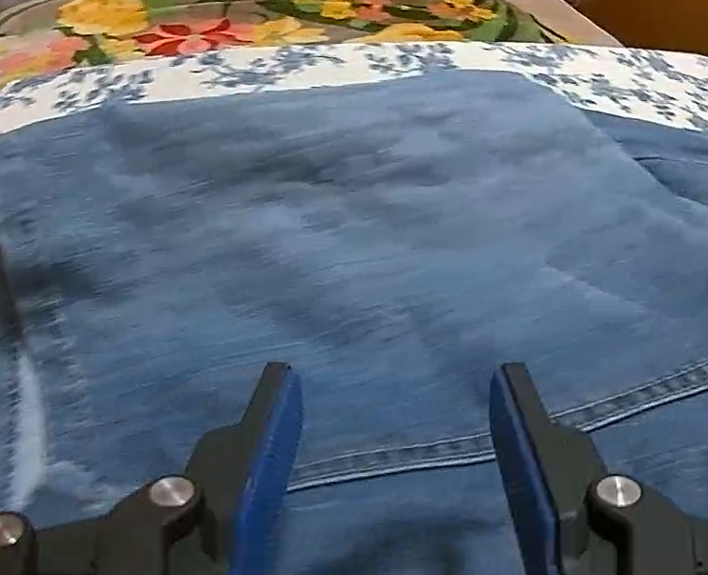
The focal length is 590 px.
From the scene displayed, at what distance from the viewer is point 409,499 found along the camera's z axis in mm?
152

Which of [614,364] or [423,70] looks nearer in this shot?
[614,364]

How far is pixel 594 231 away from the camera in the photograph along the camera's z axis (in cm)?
22.0

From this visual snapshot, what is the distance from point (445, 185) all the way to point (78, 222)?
5.71 inches

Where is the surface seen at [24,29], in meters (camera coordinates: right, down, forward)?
(-0.737, -0.539, 1.047)

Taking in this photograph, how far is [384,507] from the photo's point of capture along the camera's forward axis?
149mm

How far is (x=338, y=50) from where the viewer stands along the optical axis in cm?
41.8

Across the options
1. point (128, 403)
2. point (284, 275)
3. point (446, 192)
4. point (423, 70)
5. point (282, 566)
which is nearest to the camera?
point (282, 566)

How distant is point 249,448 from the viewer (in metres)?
0.092

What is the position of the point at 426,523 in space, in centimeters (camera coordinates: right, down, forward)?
(1.8, 6.3, 14.6)

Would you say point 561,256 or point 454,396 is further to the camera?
point 561,256

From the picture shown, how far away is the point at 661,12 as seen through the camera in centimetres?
152.0

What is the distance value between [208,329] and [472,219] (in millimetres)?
110

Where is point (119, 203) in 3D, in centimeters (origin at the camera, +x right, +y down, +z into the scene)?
(-8.9, -3.0, 20.9)

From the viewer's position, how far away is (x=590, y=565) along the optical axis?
6.7 cm

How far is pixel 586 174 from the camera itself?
9.49 inches

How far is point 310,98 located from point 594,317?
0.142m

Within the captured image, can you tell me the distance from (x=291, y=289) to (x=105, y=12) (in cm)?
119.7

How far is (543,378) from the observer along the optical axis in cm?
18.6

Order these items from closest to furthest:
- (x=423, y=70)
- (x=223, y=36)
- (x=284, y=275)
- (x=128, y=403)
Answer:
(x=128, y=403)
(x=284, y=275)
(x=423, y=70)
(x=223, y=36)

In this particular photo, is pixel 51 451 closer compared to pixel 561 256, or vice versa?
pixel 51 451

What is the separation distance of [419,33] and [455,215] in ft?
3.401
